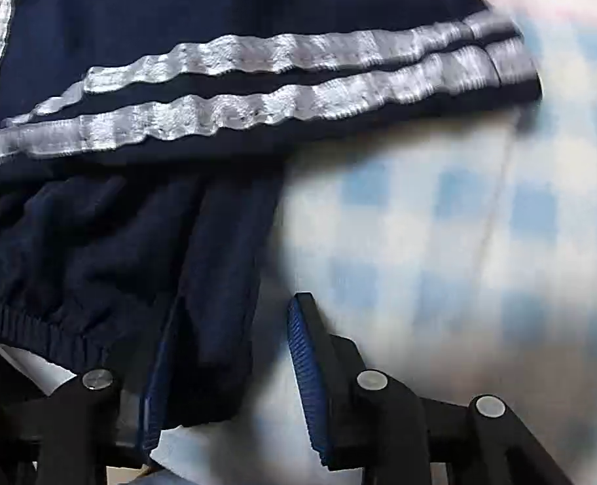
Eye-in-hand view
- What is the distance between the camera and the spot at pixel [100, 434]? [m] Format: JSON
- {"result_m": 0.063}
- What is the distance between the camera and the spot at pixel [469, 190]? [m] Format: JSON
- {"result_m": 0.104}
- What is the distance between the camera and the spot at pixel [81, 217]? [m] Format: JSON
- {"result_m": 0.113}
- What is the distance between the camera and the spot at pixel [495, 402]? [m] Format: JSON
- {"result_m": 0.075}
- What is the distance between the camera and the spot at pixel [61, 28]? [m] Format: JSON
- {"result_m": 0.128}
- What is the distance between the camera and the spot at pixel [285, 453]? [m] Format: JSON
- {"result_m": 0.104}
